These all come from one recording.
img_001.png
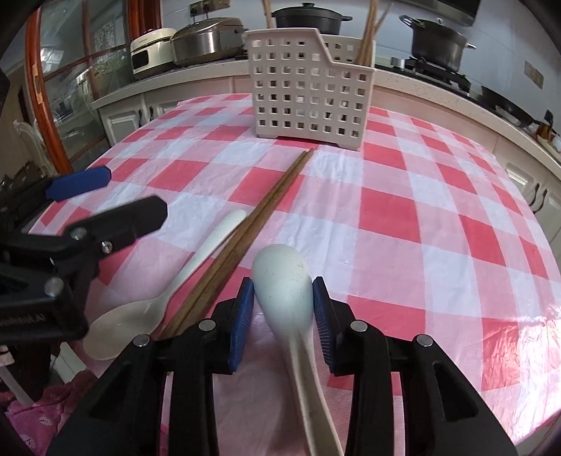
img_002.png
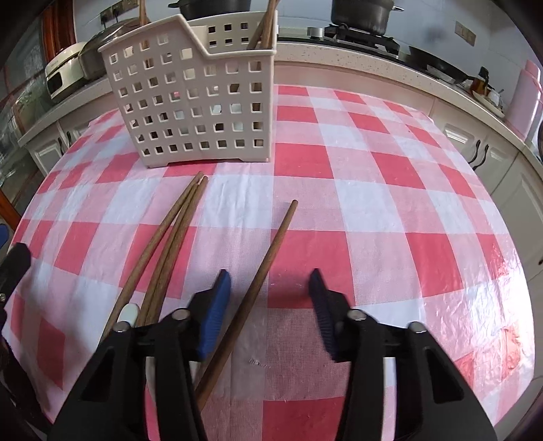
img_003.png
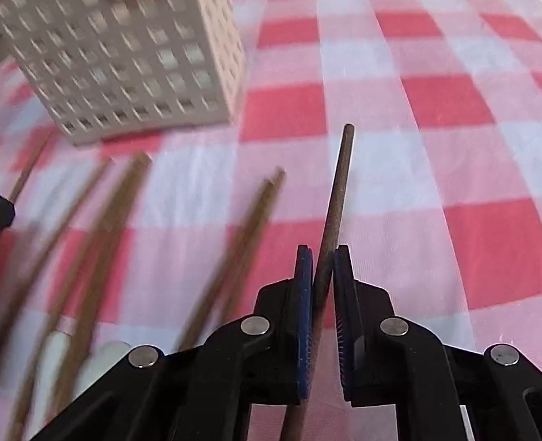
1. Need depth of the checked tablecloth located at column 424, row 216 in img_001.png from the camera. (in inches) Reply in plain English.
I'd say 6.8 in.
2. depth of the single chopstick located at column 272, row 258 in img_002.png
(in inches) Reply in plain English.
5.5 in.
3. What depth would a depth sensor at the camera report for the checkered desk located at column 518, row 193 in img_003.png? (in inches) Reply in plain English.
I'd estimate 6.4 in.
